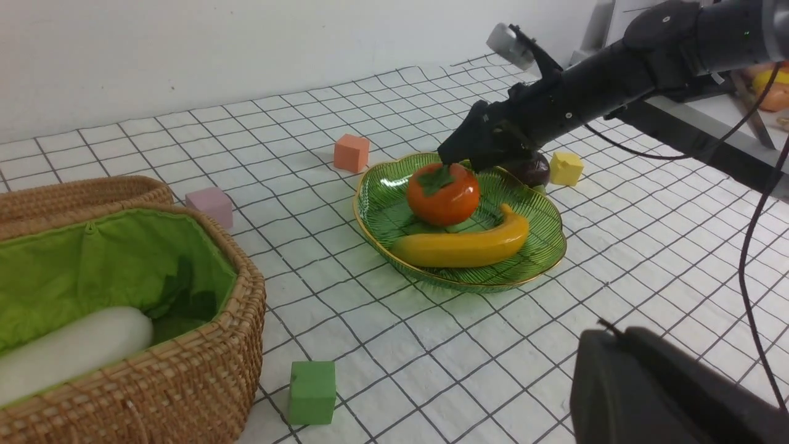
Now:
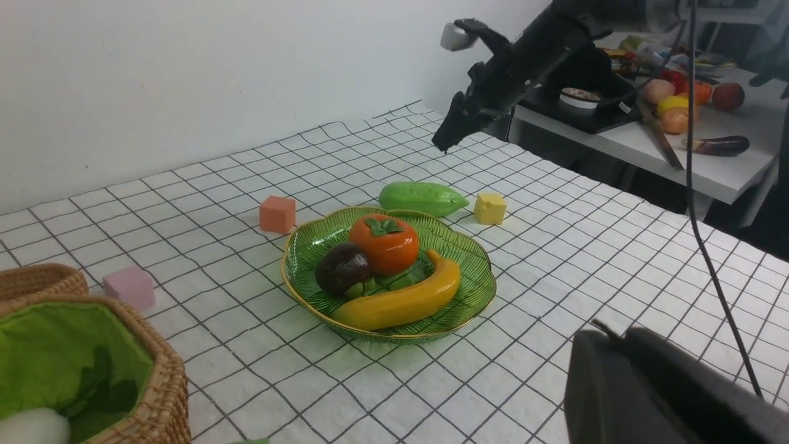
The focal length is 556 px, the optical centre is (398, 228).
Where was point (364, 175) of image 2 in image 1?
[438, 123]
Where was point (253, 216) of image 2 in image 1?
[327, 153]
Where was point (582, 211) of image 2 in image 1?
[662, 181]
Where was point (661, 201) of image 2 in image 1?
[747, 179]
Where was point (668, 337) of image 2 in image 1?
[740, 318]
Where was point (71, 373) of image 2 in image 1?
[156, 278]
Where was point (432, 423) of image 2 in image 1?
[489, 371]
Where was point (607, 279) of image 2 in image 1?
[682, 253]
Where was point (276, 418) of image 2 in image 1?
[340, 345]
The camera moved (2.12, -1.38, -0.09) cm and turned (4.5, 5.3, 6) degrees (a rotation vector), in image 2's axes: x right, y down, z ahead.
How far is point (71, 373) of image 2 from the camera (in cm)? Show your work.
In image 1: (156, 278)
Lens distortion: small
With the camera's turn undone = (156, 278) rotated by (-4.5, -5.3, -6) degrees = (98, 355)
Shift in x = 98 - 71 = 27 px
Pixels from centre = 98 - 398 = -300 px
Depth = (focal length · move right - pixels from centre · move ahead) / shift = (556 · 2.12 - (-300) · (-0.09)) / 27 = (1178.72 - 27) / 27 = 1151.72 / 27 = 42.7 cm
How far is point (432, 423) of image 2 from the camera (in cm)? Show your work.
In image 1: (489, 371)
Lens distortion: small
With the camera's turn undone = (489, 371) rotated by (-4.5, -5.3, -6) degrees = (455, 409)
Shift in x = 455 - 432 = 23 px
Pixels from centre = 455 - 398 = 57 px
Depth = (focal length · move right - pixels from centre · move ahead) / shift = (556 · 2.12 - 57 · (-0.09)) / 23 = (1178.72 - (-5.13)) / 23 = 1183.85 / 23 = 51.5 cm
